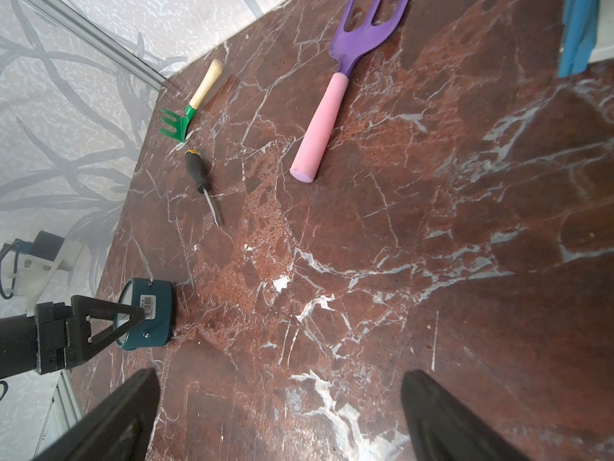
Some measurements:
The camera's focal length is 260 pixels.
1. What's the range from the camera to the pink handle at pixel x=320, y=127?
25.4 cm
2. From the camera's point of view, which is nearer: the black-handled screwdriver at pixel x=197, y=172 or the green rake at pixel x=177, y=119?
The black-handled screwdriver
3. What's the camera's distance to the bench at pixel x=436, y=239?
19.3 cm
